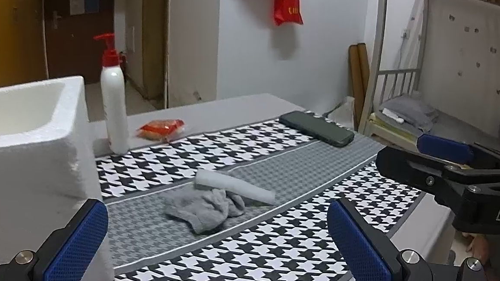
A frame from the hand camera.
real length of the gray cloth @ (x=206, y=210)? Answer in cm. Maybe 9 centimeters.
